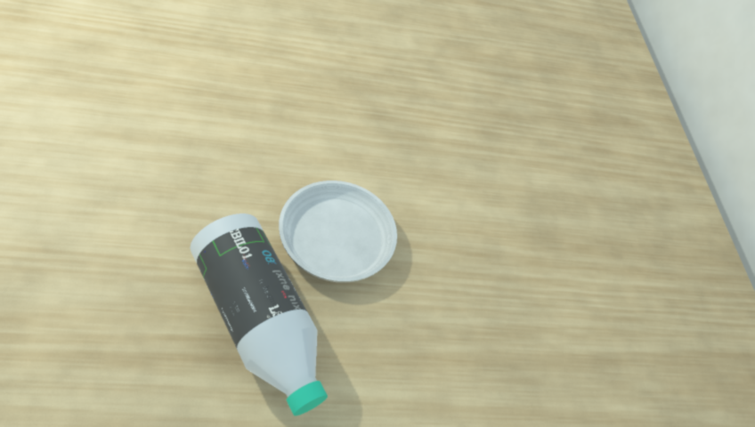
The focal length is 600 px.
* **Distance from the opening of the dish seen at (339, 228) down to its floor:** 14 mm
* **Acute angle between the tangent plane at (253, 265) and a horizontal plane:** 4 degrees
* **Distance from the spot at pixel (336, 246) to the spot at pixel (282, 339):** 145 mm
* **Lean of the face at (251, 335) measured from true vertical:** 45 degrees
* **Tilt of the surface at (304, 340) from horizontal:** 40 degrees
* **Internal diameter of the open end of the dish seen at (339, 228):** 110 mm
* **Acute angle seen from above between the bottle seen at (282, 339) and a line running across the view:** 59 degrees
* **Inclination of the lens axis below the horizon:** 53 degrees
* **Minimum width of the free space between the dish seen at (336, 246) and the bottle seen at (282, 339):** 18 mm
